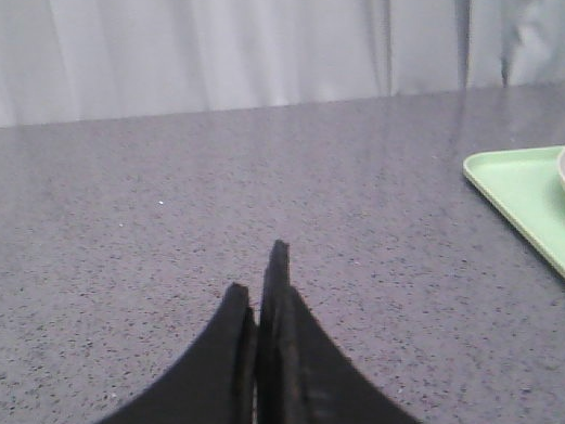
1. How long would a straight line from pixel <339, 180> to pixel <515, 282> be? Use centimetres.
Approx. 20.0 centimeters.
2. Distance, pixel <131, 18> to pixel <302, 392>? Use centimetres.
Approx. 68.5 centimeters.
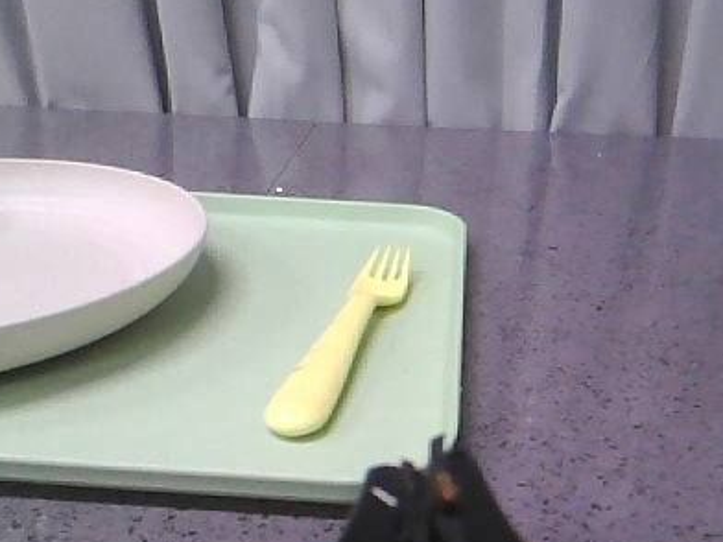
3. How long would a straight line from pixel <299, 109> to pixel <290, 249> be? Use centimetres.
Approx. 31.8 centimeters.
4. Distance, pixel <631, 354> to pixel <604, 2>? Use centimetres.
Approx. 40.7 centimeters.
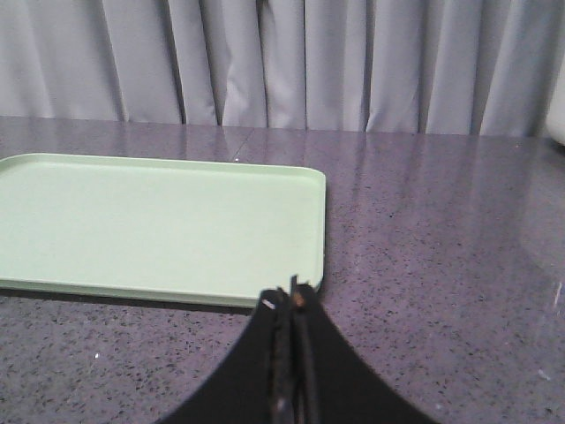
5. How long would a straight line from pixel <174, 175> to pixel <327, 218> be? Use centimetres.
Approx. 19.9 centimeters.
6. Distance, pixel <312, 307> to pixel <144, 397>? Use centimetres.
Approx. 15.3 centimeters.
